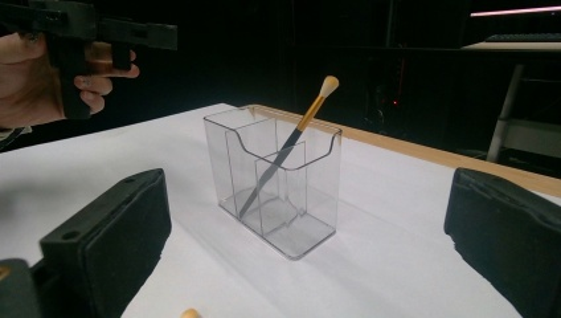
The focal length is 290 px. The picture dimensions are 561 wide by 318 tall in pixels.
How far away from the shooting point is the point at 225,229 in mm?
284

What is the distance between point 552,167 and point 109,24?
7.137 ft

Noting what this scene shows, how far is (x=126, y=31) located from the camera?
0.303 m

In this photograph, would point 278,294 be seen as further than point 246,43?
No

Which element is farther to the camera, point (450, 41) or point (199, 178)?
point (450, 41)

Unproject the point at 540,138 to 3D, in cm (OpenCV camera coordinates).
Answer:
(121.1, -9.4, 132.7)

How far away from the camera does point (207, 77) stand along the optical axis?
137.9 centimetres

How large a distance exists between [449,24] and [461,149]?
3.012 ft

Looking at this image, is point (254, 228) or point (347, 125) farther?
point (347, 125)

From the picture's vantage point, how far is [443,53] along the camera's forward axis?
98.9cm

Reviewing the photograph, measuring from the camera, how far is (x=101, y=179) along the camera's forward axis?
15.35 inches

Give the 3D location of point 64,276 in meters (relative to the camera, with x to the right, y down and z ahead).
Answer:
(-0.041, 0.022, 0.054)

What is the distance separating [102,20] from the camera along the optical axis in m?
0.292

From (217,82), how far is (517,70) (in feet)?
4.542

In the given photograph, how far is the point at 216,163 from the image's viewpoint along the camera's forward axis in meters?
0.294

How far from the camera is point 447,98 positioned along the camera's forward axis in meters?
1.498

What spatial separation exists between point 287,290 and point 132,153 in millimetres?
369
